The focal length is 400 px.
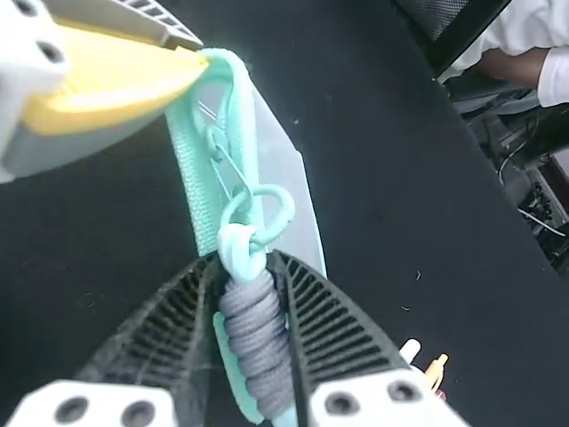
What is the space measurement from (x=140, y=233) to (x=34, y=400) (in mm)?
228

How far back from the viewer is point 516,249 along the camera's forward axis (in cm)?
42.4

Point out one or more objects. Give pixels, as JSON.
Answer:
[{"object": "grey braided cord", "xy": [253, 338]}]

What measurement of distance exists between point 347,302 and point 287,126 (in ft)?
0.91

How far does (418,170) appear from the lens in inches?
15.97

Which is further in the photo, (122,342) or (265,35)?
(265,35)

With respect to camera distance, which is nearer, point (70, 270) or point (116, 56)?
point (116, 56)

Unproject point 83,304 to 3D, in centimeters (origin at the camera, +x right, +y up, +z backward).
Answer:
(-12.9, -6.3, -26.6)

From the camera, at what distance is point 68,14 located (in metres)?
0.12

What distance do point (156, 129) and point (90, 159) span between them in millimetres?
54

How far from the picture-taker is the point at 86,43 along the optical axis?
102 mm

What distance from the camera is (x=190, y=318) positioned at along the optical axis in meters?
0.10

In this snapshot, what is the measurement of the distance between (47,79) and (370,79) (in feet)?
1.24

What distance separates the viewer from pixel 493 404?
1.190 ft

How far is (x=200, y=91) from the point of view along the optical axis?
0.15 m

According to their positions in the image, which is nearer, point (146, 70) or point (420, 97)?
point (146, 70)

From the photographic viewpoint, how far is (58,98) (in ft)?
0.28

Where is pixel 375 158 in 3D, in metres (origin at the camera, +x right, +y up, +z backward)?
(0.093, 0.048, -0.390)
